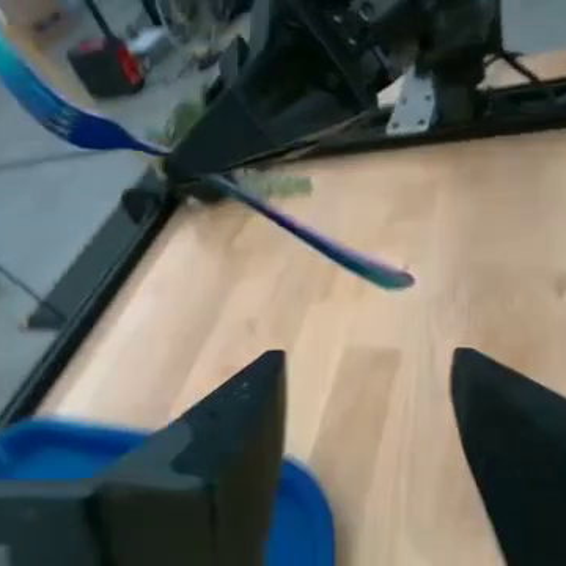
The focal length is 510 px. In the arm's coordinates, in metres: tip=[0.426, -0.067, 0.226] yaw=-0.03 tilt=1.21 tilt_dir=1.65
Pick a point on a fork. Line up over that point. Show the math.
Fork: at (79, 126)
Where the gripper would land: below the picture
Gap right in the picture ≈ -0.093 m
Gap up in the picture ≈ 0.108 m
Picture right, in the arm's axes = (cos(yaw), sin(yaw)) = (cos(-0.03), sin(-0.03)) = (1.000, -0.030)
Picture up, in the arm's axes = (-sin(yaw), cos(yaw)) = (0.030, 1.000)
Move = gap right × picture right + gap up × picture up = -0.093 × (1.000, -0.030) + 0.108 × (0.030, 1.000) = (-0.090, 0.111) m
Goal = tip + move = (0.426, -0.067) + (-0.090, 0.111) = (0.336, 0.044) m
Distance to move = √((-0.090)² + 0.111²) = 0.143 m
Lined up to begin with (within 0.02 m)? 0.143 ≥ 0.02, so no
